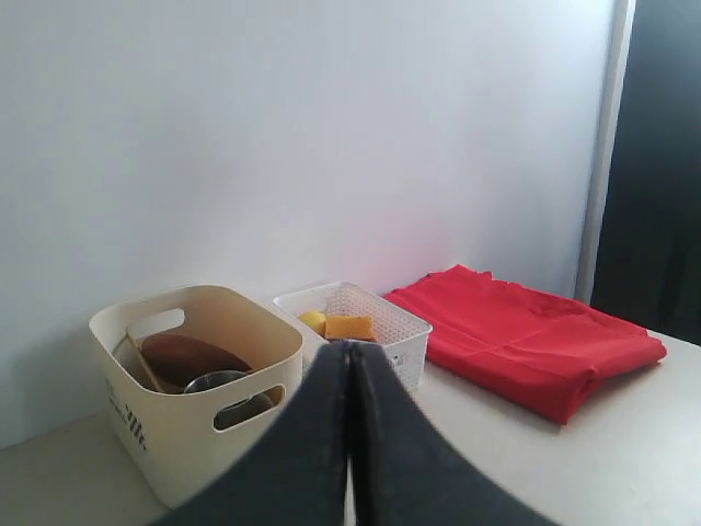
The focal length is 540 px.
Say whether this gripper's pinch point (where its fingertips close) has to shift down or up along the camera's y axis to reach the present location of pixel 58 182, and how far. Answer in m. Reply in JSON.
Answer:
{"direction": "up", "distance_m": 0.092}

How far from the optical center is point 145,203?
654mm

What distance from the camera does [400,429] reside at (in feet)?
0.267

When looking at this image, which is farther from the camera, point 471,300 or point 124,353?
point 471,300

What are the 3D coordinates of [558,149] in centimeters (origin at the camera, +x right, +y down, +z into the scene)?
(51.3, -21.7, 132.7)

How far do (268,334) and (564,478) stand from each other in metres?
0.360

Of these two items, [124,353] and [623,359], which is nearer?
[124,353]

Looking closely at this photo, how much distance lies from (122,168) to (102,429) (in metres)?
0.312

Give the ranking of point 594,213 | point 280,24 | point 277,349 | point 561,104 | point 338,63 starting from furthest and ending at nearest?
point 594,213 → point 561,104 → point 338,63 → point 280,24 → point 277,349

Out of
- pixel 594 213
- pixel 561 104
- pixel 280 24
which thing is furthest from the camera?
pixel 594 213

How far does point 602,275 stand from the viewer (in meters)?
1.726

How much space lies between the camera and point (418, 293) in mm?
1011

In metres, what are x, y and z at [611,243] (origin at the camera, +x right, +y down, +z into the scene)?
(0.801, 0.016, 1.655)

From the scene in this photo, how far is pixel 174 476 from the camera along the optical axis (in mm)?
512

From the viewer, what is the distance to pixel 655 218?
65.16 inches

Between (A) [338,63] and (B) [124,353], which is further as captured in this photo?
(A) [338,63]

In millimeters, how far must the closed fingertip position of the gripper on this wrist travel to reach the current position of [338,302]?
780

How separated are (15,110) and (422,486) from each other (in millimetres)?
605

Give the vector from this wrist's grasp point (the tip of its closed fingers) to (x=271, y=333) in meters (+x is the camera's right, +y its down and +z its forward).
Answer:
(-0.094, 0.082, 0.524)

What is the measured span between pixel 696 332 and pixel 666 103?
1.149 meters

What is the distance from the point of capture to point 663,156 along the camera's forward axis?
61.79 inches

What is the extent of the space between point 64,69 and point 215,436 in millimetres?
400

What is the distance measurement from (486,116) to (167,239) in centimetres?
69.5

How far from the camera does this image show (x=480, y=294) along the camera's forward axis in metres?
1.007

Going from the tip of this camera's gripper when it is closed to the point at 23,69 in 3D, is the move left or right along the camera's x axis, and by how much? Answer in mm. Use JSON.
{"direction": "left", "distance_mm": 322}

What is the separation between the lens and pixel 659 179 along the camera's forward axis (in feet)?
5.252

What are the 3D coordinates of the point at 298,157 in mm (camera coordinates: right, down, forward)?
(-74, -120, 793)
